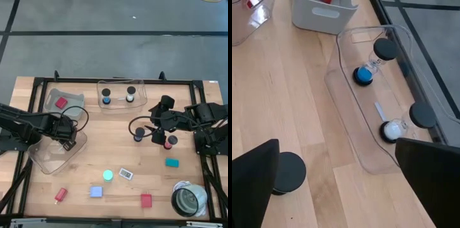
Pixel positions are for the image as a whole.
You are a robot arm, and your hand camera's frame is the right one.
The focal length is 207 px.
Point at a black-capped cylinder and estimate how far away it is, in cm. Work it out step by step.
Location: (286, 171)
Edges: (287, 192), (295, 153)
Size in the image = sqrt((295 - 287)^2 + (192 - 153)^2) = 40 px
Actual size: about 4.5 cm
Distance from the camera = focal length * actual size / size in the image = 207 * 4.5 / 40 = 23.3 cm
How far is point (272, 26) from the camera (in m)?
0.449
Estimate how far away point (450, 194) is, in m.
0.070
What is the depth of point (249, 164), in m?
0.075
